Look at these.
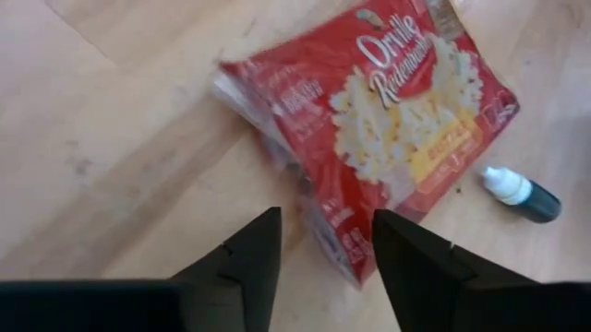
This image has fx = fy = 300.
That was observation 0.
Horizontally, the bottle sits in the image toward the right.
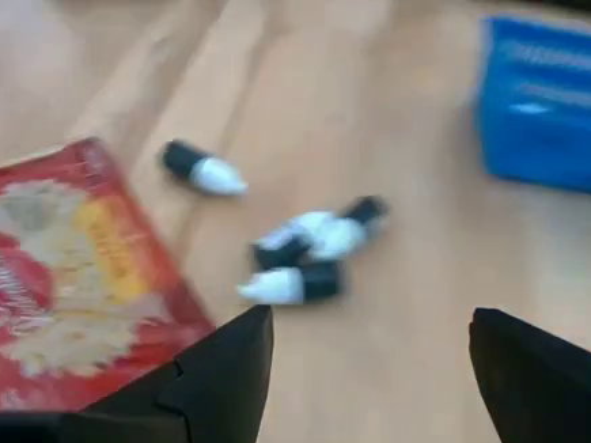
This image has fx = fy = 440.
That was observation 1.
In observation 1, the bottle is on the left.
